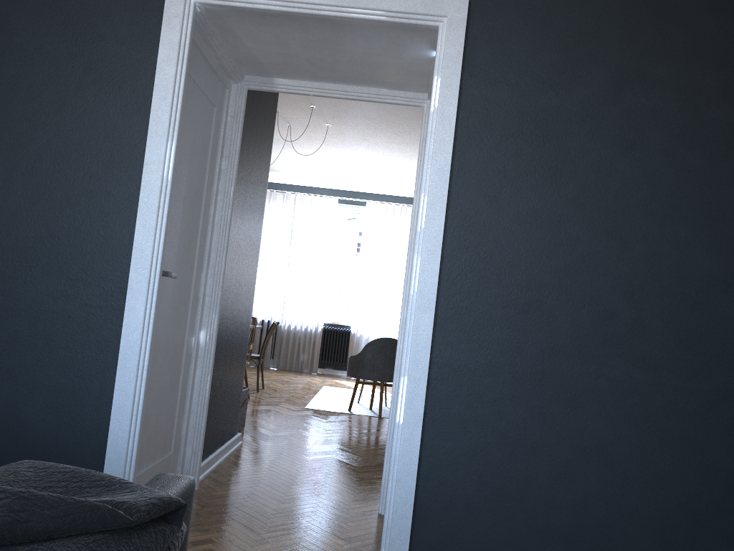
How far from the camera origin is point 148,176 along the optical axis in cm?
245

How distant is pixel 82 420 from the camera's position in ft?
8.01

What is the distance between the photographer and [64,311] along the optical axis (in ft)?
8.09

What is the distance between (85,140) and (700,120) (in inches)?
93.6

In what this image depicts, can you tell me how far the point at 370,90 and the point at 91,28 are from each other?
142 cm

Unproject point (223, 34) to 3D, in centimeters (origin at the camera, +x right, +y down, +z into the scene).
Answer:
(-66, -116, 292)

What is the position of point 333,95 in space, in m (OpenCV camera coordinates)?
(-0.18, -1.03, 3.43)

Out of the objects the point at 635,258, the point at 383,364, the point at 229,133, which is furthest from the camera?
the point at 383,364

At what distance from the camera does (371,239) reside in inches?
393

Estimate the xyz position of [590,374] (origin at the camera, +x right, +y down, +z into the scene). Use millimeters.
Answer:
(843, 335, 2393)

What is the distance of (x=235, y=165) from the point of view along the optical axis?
3434 millimetres

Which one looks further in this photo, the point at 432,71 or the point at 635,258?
the point at 432,71

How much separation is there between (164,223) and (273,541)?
1437 millimetres

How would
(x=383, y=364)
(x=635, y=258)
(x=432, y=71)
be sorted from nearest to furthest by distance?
(x=635, y=258), (x=432, y=71), (x=383, y=364)

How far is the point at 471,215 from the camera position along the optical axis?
7.98ft

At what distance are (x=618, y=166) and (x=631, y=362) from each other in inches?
29.3

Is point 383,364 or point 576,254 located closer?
point 576,254

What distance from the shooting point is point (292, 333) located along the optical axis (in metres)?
9.90

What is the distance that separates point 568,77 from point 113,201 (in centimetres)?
183

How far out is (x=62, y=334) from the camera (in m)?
2.46

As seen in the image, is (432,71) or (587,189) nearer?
(587,189)

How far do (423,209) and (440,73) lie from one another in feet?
1.74

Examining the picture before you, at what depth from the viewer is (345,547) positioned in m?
2.79
